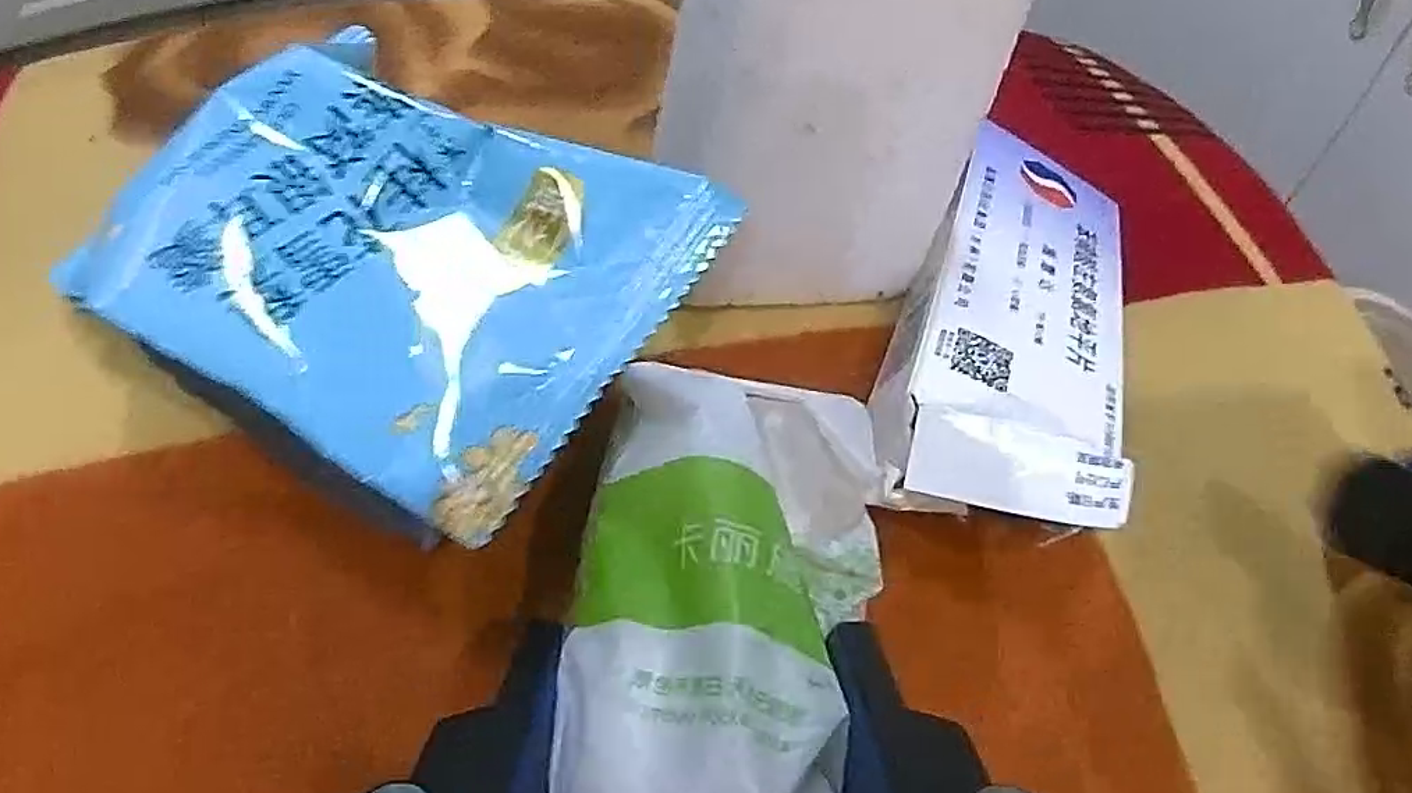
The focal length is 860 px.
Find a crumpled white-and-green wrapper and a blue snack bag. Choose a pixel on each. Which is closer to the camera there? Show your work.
Crumpled white-and-green wrapper: at (715, 647), depth: about 10.0 cm
Blue snack bag: at (396, 273), depth: about 12.7 cm
Compare the depths: 10.0 < 12.7
Answer: crumpled white-and-green wrapper
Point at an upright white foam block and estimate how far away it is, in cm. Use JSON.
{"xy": [833, 77], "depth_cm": 13.2}
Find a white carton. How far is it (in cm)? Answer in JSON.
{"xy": [1029, 312], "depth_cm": 16.5}
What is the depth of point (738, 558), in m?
0.106
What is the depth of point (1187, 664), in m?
0.149
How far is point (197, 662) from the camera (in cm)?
11.6
